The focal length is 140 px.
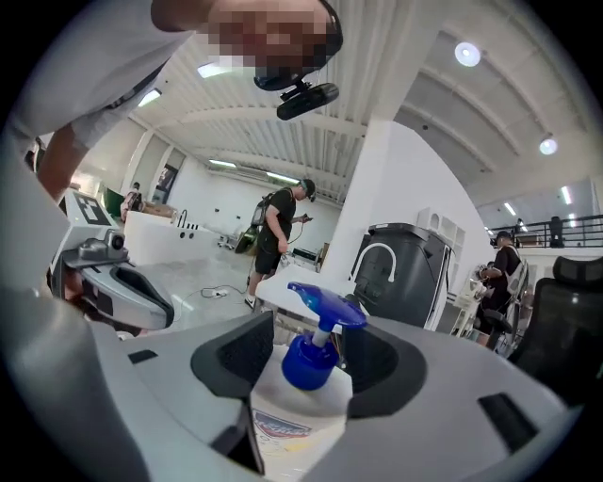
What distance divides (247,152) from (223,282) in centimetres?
351.6

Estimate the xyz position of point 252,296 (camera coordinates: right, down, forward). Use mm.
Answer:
(-731, 702, 1784)

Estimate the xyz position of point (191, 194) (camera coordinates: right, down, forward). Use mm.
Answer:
(-4434, -1918, 4407)

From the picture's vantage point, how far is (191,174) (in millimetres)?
4217

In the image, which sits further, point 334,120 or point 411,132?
point 411,132

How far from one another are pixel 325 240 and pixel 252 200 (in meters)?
2.874

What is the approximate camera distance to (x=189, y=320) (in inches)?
37.60

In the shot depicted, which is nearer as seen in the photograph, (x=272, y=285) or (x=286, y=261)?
(x=272, y=285)

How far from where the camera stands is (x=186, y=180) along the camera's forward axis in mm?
4099

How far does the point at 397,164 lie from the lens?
195.9cm

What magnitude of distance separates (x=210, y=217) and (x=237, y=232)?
135.5 cm

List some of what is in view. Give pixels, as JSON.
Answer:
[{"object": "spray bottle", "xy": [309, 363]}]

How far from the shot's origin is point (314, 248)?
4406 millimetres

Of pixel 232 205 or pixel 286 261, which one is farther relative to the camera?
pixel 232 205

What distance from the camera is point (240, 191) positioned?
470.0 centimetres

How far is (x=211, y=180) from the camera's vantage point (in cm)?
471.7

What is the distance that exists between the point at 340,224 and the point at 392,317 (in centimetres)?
81.7

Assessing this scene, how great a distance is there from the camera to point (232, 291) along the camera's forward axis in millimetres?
1810
